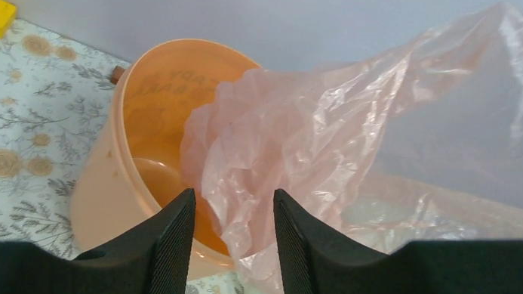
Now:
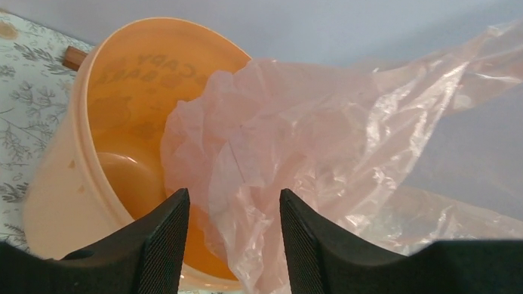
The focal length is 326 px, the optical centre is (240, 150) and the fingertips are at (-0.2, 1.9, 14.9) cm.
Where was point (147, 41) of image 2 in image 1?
[176, 59]
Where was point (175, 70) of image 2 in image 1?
[202, 84]
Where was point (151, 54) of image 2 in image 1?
[180, 71]
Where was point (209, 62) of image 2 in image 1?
[231, 76]
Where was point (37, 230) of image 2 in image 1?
[80, 219]
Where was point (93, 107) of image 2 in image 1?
[132, 116]
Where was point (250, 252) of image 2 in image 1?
[238, 224]
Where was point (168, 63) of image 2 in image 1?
[196, 78]
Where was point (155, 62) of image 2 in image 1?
[185, 77]
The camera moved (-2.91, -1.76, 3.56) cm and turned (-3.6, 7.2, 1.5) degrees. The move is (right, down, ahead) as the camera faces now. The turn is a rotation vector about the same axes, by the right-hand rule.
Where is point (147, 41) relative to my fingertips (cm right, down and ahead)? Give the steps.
Same point in image 1: (176, 59)
Lens distortion: small
With the camera's turn undone = (176, 59) rotated by (3.6, -7.2, -1.5) degrees = (128, 35)
Disparity in x = 128 - 147 = -19 px
Pixels from centre = 128 - 240 = -112 px
Depth = (focal length × move right - pixels from centre × move ahead) / disparity = (326 × (-2.91) - (-112) × 3.56) / (-19) = (-948.66 - (-398.72)) / (-19) = -549.94 / (-19) = 28.9 cm
Right of the camera = (x - centre x) × depth / focal length = (147 - 240) × 28.9 / 326 = -8.2 cm
Down from the camera = (y - centre y) × depth / focal length = (41 - 150) × 28.9 / 326 = -9.7 cm
From the fingertips = (right, down, depth) - fingertips = (-8.2, -9.7, 28.9) - (-0.2, 1.9, 14.9) = (-8.0, -11.6, 14.0) cm
Between the fingers? no
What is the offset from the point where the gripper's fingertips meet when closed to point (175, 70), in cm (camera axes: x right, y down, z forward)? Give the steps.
Same point in image 1: (202, 84)
Lens distortion: small
With the camera's turn undone = (202, 84) rotated by (3.6, -7.2, -1.5) degrees = (157, 62)
Disparity in x = 157 - 175 = -18 px
Pixels from centre = 157 - 240 = -83 px
Depth = (focal length × move right - pixels from centre × move ahead) / disparity = (326 × (-2.91) - (-83) × 3.56) / (-18) = (-948.66 - (-295.48)) / (-18) = -653.18 / (-18) = 36.3 cm
Right of the camera = (x - centre x) × depth / focal length = (175 - 240) × 36.3 / 326 = -7.2 cm
Down from the camera = (y - centre y) × depth / focal length = (70 - 150) × 36.3 / 326 = -8.9 cm
From the fingertips = (right, down, depth) - fingertips = (-7.2, -8.9, 36.3) - (-0.2, 1.9, 14.9) = (-7.0, -10.8, 21.4) cm
Between the fingers? no
